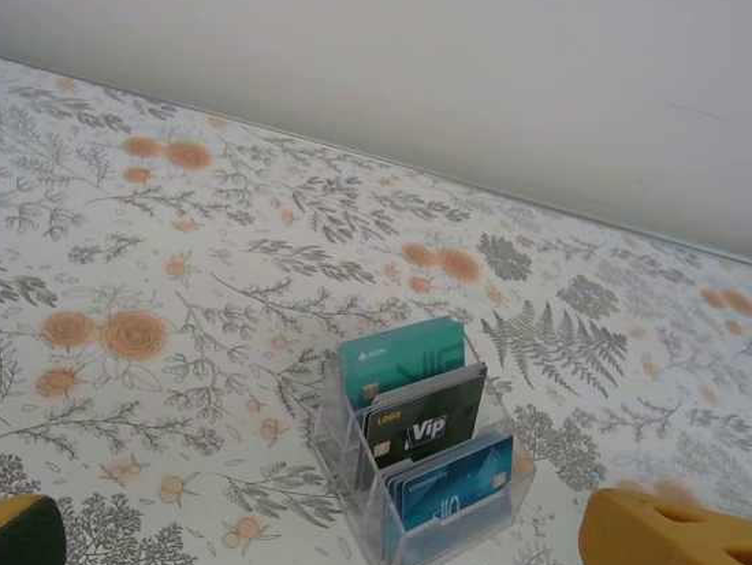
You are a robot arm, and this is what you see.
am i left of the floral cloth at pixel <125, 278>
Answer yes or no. no
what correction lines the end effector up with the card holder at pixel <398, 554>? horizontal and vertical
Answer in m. right by 0.043 m and down by 0.157 m
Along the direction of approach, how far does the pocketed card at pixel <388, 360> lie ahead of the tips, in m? 0.204 m
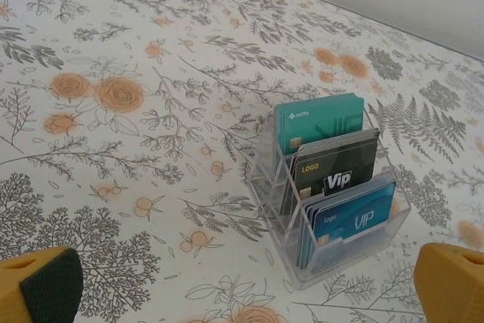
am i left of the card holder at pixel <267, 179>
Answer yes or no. yes
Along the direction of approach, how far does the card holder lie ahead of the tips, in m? 0.158 m
